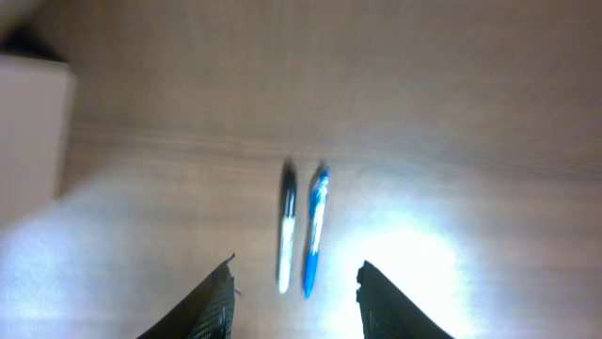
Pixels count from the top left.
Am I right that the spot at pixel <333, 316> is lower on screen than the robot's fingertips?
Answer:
yes
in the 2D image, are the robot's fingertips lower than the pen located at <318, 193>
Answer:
yes
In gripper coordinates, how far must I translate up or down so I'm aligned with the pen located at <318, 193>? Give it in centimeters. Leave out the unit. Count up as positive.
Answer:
-7.6
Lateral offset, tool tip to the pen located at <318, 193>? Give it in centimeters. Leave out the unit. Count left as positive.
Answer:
-1.8
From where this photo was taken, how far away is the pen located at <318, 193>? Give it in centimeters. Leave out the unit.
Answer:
30.0
